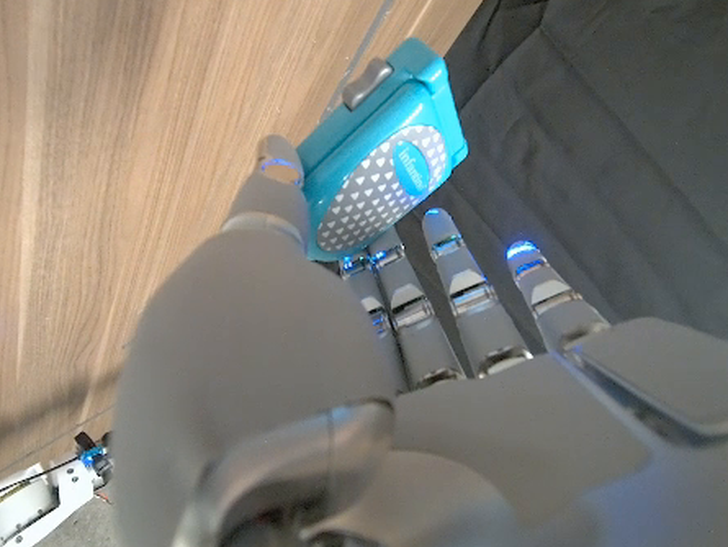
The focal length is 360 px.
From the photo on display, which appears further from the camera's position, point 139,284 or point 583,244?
point 583,244

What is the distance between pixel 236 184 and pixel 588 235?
698mm

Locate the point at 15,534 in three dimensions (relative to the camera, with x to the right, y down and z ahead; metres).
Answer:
(-0.429, 0.295, 0.417)

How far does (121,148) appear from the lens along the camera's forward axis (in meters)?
0.324

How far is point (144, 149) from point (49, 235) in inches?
4.56

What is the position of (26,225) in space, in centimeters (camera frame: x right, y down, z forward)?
(-29.6, -3.9, 30.7)

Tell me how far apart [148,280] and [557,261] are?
0.796m

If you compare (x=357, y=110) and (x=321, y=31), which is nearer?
(x=357, y=110)

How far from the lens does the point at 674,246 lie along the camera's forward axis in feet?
2.353

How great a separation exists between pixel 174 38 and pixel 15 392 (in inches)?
19.19

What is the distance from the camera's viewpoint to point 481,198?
83.6 centimetres

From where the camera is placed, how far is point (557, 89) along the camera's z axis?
0.718m

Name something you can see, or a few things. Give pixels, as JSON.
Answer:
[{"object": "teal phone", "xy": [385, 153]}]

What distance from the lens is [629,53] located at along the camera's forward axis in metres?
0.662

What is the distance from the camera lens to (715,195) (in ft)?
2.196

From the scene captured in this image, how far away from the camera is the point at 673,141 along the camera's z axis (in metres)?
0.674

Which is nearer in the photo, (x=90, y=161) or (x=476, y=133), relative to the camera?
(x=90, y=161)

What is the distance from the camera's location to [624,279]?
0.772 metres
